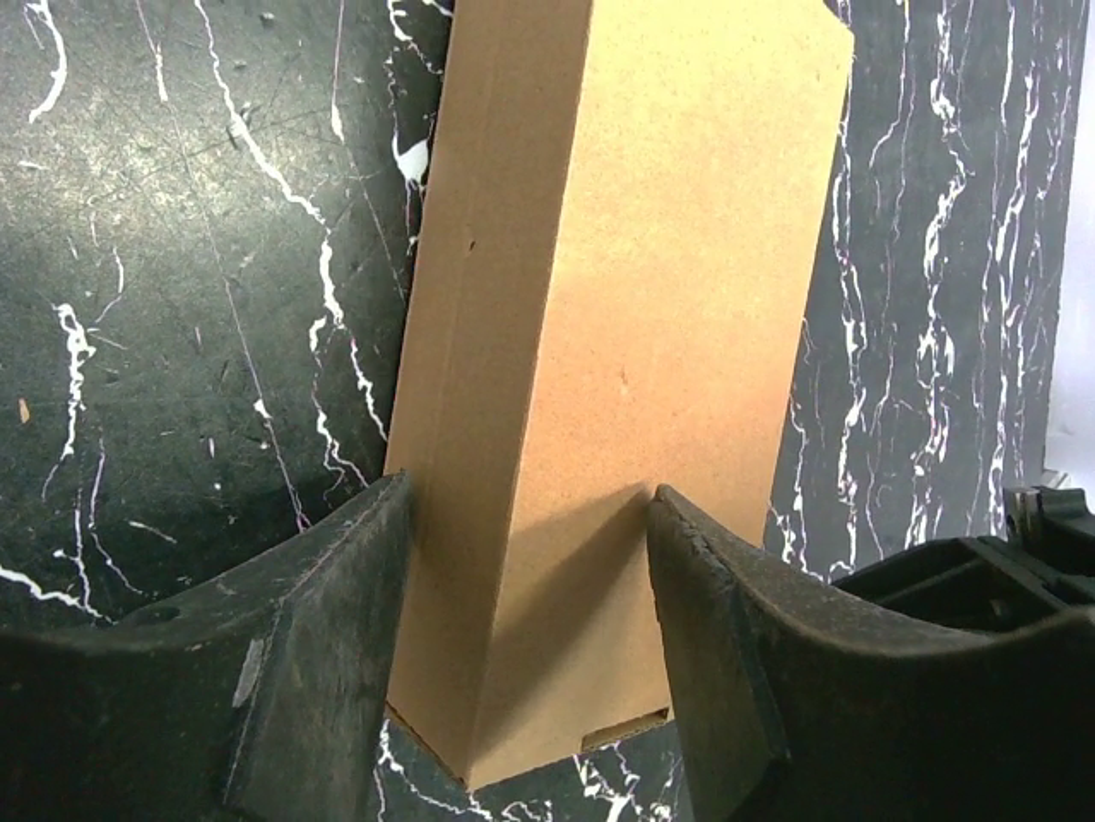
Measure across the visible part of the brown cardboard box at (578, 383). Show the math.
Physical size ~ 10.0 cm
Opposite edges: (403, 356), (782, 415)
Size in pixels = sqrt((782 - 403)**2 + (415 - 356)**2) = 384 px
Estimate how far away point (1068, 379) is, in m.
0.57
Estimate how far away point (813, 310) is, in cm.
28.1
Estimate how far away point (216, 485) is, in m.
0.14
